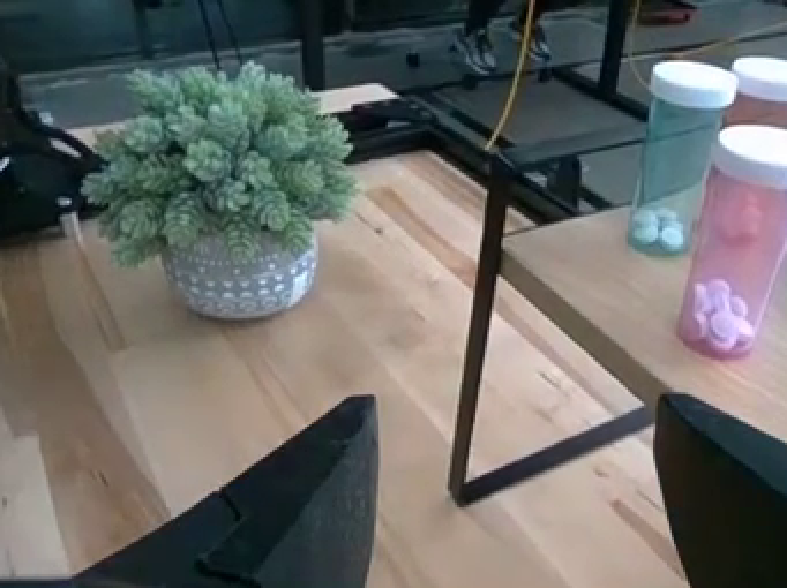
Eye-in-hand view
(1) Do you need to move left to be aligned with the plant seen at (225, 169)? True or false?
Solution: true
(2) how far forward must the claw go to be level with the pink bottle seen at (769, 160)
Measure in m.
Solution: 0.083 m forward.
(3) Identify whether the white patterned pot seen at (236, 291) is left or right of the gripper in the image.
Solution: Left.
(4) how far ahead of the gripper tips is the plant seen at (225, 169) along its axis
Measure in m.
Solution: Approx. 0.289 m.
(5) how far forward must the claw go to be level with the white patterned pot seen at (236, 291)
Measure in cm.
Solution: Looks like 31.0 cm.
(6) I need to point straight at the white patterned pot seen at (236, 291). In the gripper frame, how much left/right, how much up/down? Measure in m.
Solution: It's 0.140 m left and 0.094 m down.
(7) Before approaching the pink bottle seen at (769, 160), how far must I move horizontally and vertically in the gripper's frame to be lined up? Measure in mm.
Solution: Shift 63 mm right and 23 mm up.
